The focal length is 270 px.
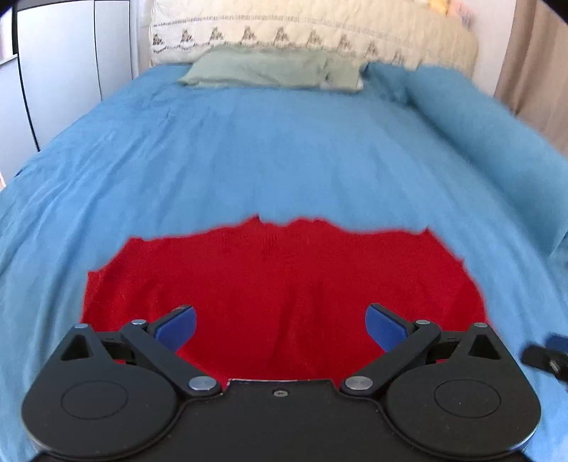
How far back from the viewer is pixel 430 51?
95.5 centimetres

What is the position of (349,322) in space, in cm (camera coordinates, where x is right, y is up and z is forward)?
(6.5, -7.5, 24.2)

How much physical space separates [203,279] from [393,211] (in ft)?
0.957

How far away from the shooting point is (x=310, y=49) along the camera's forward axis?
944 millimetres

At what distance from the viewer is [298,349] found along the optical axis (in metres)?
0.219

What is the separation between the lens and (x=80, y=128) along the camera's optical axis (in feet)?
1.618

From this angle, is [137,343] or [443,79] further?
[443,79]

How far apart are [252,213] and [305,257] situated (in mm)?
98

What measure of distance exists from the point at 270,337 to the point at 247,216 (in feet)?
0.558

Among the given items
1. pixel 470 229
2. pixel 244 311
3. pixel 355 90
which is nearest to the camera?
pixel 244 311

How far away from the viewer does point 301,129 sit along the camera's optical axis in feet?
1.794

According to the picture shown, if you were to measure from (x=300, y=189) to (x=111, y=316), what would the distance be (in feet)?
1.012

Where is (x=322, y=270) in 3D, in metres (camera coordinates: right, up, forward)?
(0.043, -0.028, 0.285)

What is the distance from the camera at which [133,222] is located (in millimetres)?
310

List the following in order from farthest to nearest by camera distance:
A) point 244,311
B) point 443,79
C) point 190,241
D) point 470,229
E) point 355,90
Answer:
point 355,90
point 443,79
point 470,229
point 190,241
point 244,311

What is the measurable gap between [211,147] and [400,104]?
2.615 feet

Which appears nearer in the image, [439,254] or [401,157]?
[439,254]

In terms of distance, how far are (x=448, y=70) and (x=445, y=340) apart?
106.5cm

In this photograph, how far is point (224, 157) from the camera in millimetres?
436

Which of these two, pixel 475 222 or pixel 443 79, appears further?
pixel 443 79

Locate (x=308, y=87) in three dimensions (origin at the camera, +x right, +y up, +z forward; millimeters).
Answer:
(90, 557, 808)

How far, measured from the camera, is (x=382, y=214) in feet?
1.208

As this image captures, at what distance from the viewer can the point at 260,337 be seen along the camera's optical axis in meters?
0.225
